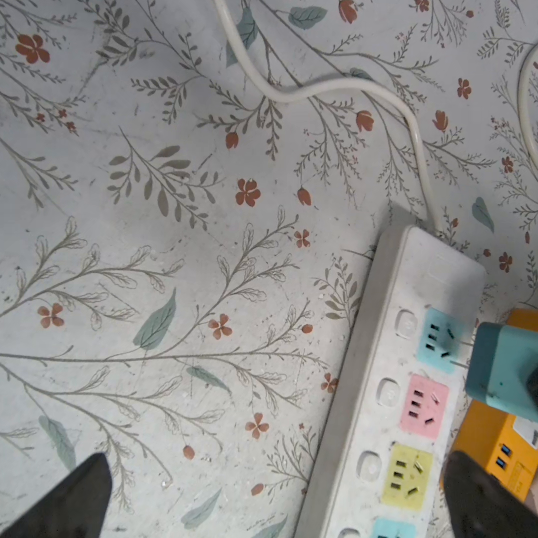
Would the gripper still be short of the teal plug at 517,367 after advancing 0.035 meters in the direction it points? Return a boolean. True
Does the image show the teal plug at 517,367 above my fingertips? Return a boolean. True.
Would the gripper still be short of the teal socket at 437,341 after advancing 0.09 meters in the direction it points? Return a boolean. True
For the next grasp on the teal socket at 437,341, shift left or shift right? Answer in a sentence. To bring the tool in line with the teal socket at 437,341, nudge it right.
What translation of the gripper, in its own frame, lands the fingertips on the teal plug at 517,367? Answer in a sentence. Measured from the fingertips in gripper coordinates, the teal plug at 517,367 lies 12.5 centimeters right, 2.9 centimeters down and 7.3 centimeters forward.
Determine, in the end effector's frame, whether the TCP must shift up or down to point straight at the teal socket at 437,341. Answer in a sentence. To aim directly at the teal socket at 437,341, the end effector must shift, in its own frame, down.
